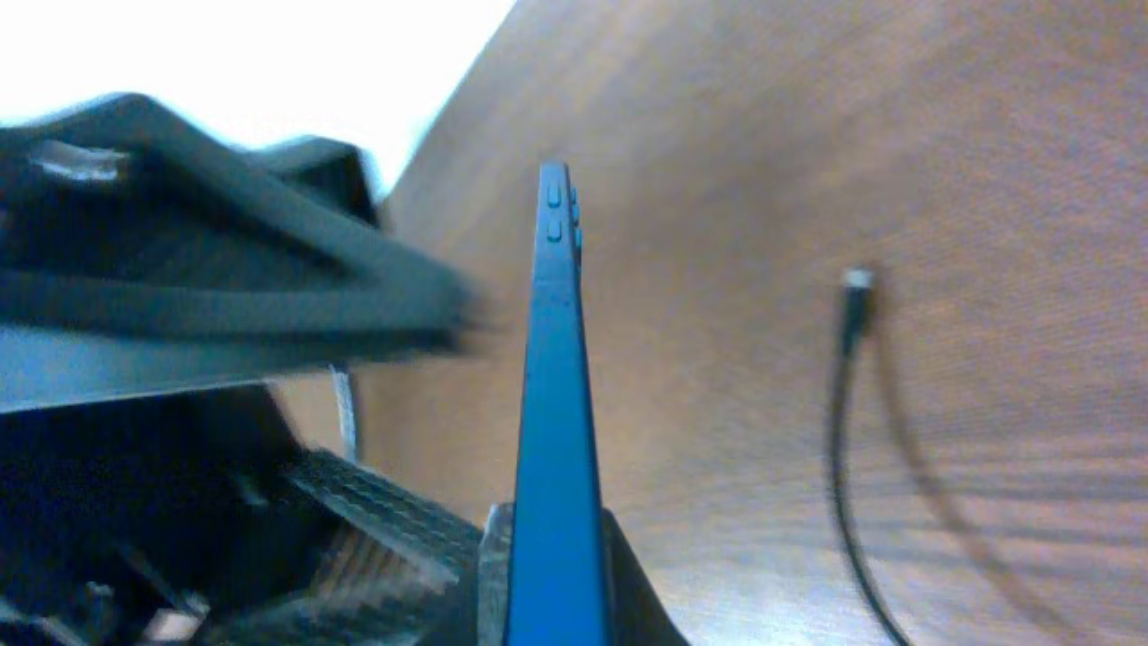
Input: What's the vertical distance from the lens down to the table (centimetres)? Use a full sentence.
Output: The lens's height over the table is 20.6 centimetres.
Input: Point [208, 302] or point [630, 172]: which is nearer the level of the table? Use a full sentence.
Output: The one that's lower is point [630, 172].
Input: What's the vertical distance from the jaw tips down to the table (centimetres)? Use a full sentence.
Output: To bring its tips level with the table, the hand must descend 15.2 centimetres.
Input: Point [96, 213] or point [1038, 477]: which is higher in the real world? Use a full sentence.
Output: The one that's higher is point [96, 213].
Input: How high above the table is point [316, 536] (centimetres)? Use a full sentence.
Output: Point [316, 536] is 17.6 centimetres above the table.
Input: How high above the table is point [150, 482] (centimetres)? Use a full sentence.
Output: Measured up from the table, point [150, 482] is at 21.1 centimetres.
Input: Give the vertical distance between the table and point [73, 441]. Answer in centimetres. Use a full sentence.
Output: Measured up from the table, point [73, 441] is at 22.3 centimetres.
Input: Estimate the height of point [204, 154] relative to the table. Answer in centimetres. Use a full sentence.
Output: Relative to the table, the height of point [204, 154] is 20.5 centimetres.
